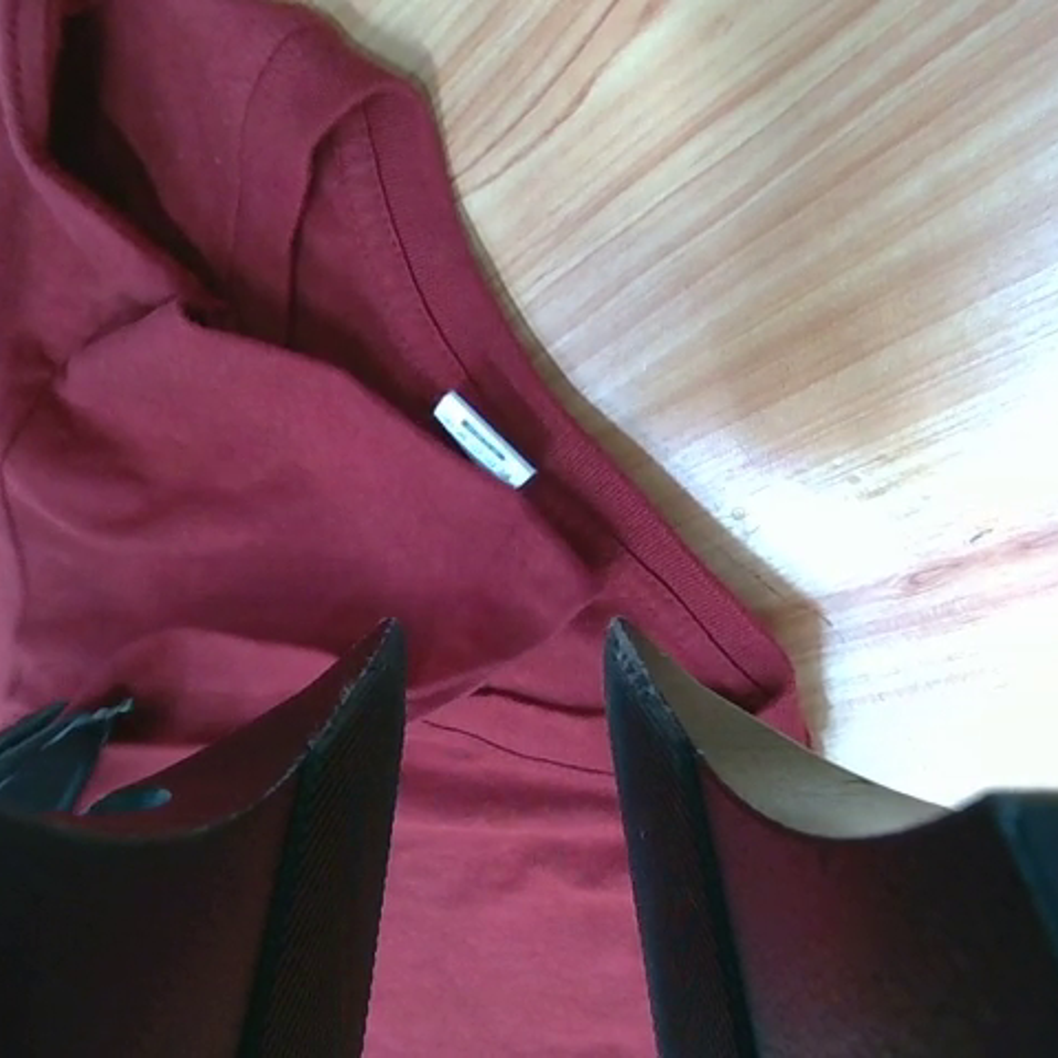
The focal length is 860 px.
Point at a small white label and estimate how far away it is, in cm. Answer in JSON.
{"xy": [486, 439], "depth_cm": 18.7}
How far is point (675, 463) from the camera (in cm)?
18.6
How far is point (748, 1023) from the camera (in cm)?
6.8
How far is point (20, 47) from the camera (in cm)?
18.1
